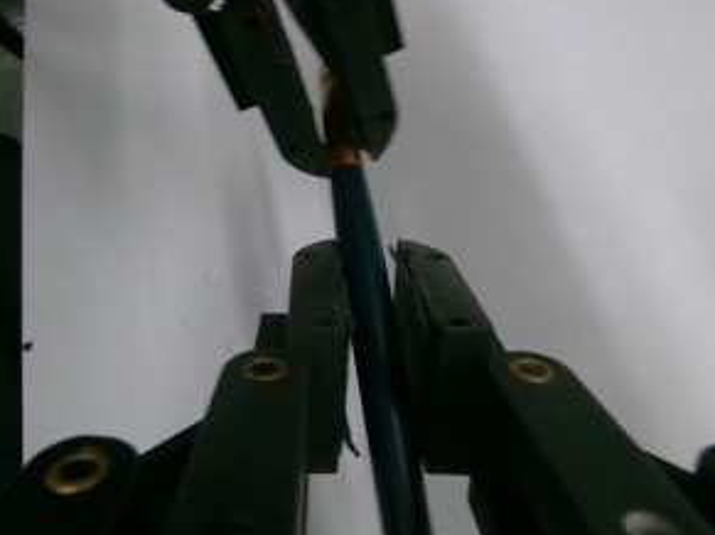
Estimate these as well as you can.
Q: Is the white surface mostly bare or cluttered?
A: Mostly bare
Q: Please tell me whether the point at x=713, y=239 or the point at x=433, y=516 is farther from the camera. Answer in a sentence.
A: Of the point at x=713, y=239 and the point at x=433, y=516, the more distant from the viewpoint is the point at x=713, y=239.
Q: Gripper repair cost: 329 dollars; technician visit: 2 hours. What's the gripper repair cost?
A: The gripper repair costs 329 dollars.
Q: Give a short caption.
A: Two black grippers at a slim blue rod
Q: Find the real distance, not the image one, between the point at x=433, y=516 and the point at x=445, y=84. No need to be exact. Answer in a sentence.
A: The real-world distance between the point at x=433, y=516 and the point at x=445, y=84 is approximately 14 centimetres.
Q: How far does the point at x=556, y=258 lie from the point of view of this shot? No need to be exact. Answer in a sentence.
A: The distance between the lens and the point at x=556, y=258 is 16 centimetres.
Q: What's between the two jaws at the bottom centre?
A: It's a long, thin, dark blue shaft with a gold-coloured band near its far end.
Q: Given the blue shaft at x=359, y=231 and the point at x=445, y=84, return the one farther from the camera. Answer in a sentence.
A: Between the point at x=445, y=84 and the blue shaft at x=359, y=231, the one that lies farther from the camera is the point at x=445, y=84.
